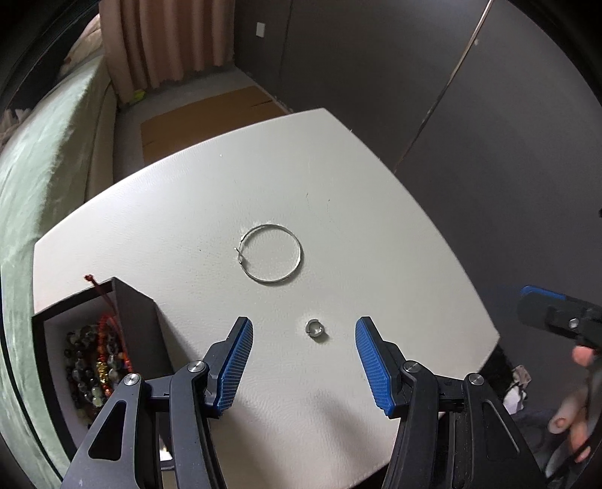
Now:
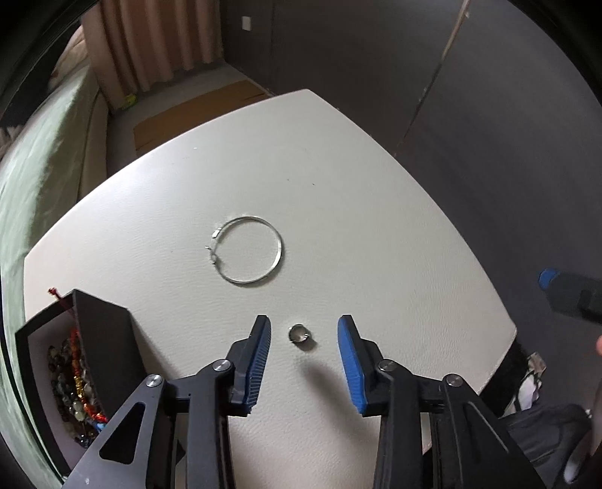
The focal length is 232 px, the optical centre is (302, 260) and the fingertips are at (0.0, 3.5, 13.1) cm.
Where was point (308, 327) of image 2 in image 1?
[322, 322]
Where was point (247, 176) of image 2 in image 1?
[269, 187]
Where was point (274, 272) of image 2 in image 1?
[294, 274]
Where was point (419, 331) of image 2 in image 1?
[417, 331]
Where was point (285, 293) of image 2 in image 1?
[303, 293]
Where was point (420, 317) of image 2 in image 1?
[418, 320]
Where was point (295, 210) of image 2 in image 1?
[313, 221]
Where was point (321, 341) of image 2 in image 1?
[333, 334]
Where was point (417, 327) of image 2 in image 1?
[415, 328]
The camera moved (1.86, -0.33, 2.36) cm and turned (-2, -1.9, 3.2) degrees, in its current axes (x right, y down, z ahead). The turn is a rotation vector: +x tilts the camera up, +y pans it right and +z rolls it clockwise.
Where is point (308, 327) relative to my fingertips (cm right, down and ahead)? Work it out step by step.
Match in image 1: (322, 322)
Lens distortion: small
Corrected for the turn = (322, 322) rotated by (2, 1.9, -3.2) degrees = (333, 312)
Parallax in x = 333 - 308 = 25 px
Pixels from centre = 333 - 302 = 31 px
Depth = (focal length * move right - pixels from centre * move ahead) / parallax = (232 * 1.86 - 31 * 2.36) / 25 = (431.52 - 73.16) / 25 = 358.36 / 25 = 14.3 cm
Right of the camera = (x - centre x) * depth / focal length = (308 - 302) * 14.3 / 232 = 0.4 cm
Down from the camera = (y - centre y) * depth / focal length = (327 - 260) * 14.3 / 232 = 4.1 cm
Offset = (right, down, depth) - fingertips = (0.4, 4.1, 14.3) - (0.0, 3.5, 13.1) = (0.4, 0.6, 1.2) cm
Would closing now pinch that exact spot? maybe
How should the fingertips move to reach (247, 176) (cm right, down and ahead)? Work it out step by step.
Match in image 1: (269, 187)
Lens distortion: too large to triangulate
Depth ≈ 17.7 cm
Right of the camera ≈ -4.6 cm
Down from the camera ≈ -6.9 cm
Offset = (right, down, depth) - fingertips = (-4.6, -6.9, 17.7) - (0.0, 3.5, 13.1) = (-4.6, -10.4, 4.6) cm
Would closing now pinch that exact spot? no
